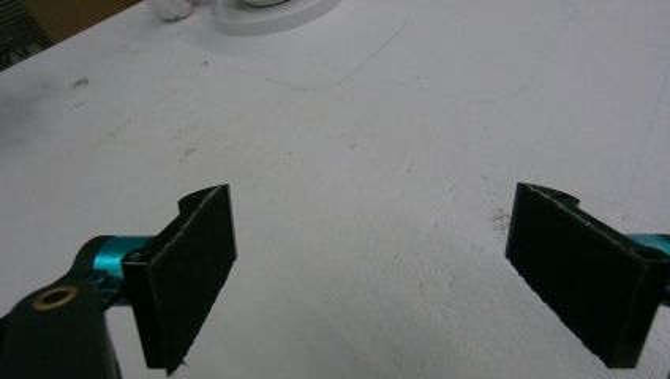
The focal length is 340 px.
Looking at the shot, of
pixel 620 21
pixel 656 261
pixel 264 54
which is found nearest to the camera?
pixel 656 261

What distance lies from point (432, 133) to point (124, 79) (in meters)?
0.338

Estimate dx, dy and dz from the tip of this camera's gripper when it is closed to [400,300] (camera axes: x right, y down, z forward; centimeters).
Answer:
(2.2, 4.5, 4.6)

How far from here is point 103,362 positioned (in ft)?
0.146

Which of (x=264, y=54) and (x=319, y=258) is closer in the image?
(x=319, y=258)

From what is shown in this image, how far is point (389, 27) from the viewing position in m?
0.335

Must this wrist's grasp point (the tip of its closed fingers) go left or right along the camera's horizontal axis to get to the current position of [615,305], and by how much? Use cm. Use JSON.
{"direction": "right", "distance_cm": 4.6}

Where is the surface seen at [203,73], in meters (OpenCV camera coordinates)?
(-0.132, -0.116, 0.343)

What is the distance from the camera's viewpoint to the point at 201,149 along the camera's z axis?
10.24 inches

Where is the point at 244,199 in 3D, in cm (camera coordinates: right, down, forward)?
(-5.8, 0.7, 21.9)

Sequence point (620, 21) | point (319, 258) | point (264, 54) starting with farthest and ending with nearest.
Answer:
1. point (264, 54)
2. point (620, 21)
3. point (319, 258)

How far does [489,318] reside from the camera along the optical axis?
146mm

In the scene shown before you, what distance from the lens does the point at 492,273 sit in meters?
0.158

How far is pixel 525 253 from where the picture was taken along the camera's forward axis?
0.304ft

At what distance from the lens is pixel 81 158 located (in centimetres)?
28.4

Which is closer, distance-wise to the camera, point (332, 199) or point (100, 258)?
point (100, 258)

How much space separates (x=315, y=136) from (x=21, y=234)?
0.215m

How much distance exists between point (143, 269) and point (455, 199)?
0.534ft

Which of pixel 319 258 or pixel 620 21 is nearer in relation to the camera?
pixel 319 258

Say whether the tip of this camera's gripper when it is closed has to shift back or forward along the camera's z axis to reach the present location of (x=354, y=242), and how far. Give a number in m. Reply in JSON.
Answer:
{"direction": "forward", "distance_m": 0.071}

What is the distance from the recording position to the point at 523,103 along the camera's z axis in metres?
0.230

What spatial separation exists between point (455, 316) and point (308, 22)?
1.112ft

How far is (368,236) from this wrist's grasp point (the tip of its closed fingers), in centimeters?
7.5

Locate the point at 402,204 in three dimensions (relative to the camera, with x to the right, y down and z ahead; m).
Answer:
(0.038, 0.009, 0.194)

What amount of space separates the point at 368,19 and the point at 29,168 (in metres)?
0.342

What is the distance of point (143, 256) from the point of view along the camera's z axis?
6.6 centimetres

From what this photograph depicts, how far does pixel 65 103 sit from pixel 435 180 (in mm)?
390
